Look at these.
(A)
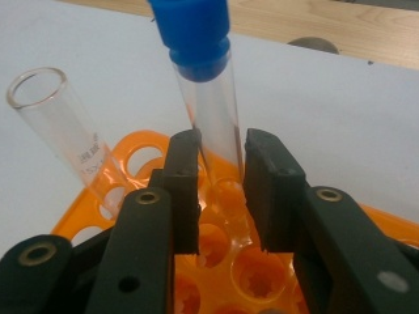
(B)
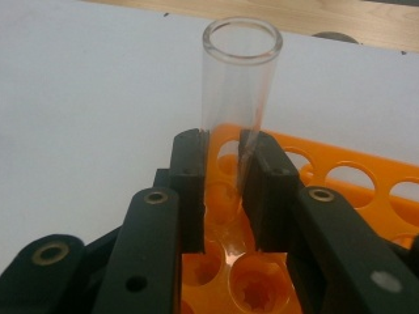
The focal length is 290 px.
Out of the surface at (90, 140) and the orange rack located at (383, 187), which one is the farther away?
the surface at (90, 140)
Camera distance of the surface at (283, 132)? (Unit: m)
0.184 meters
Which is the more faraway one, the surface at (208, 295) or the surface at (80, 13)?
the surface at (80, 13)
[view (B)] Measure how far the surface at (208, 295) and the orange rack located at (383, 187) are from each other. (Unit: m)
0.075 meters
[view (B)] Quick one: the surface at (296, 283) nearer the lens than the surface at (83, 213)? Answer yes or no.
yes
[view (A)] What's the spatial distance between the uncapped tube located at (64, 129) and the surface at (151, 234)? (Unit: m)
0.041 meters
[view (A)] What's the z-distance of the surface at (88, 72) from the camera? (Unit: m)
0.257 meters
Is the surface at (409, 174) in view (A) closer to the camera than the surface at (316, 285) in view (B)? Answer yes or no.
no
